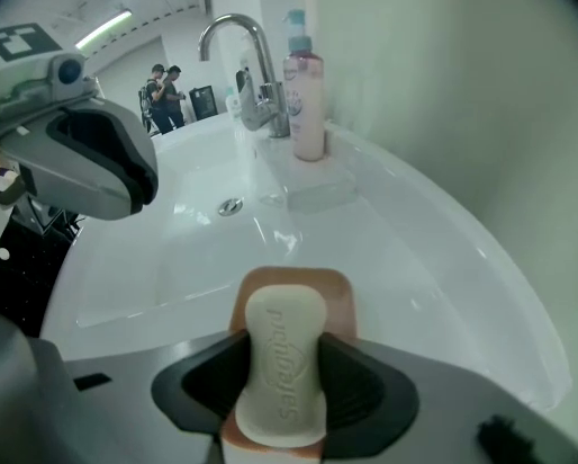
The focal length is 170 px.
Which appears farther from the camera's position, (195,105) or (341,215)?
(195,105)

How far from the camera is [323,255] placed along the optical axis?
14.9 centimetres

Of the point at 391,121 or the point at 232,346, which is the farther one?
the point at 391,121

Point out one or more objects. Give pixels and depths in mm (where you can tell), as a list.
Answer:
- dish [344, 295]: 107 mm
- soap [281, 348]: 84 mm
- ceiling strip light [109, 29]
- sink [463, 286]

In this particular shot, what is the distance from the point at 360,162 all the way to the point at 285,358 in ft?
0.66

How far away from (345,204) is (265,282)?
0.13m

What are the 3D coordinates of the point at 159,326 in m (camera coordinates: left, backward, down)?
(0.113, -0.111, 0.079)

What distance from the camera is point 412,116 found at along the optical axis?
25.9 centimetres

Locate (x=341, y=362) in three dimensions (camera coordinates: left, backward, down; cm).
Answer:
(-2.5, -6.5, 6.1)

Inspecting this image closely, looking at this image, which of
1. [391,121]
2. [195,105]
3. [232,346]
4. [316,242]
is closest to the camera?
[232,346]

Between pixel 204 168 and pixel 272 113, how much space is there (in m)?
0.38

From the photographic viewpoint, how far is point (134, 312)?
0.759 ft

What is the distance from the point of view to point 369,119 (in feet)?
1.15

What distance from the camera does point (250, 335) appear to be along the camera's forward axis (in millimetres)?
89

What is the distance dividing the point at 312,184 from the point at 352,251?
3.90 inches

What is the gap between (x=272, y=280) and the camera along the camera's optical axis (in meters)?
0.12

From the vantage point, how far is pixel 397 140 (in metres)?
0.31

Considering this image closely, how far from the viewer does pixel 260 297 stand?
98mm
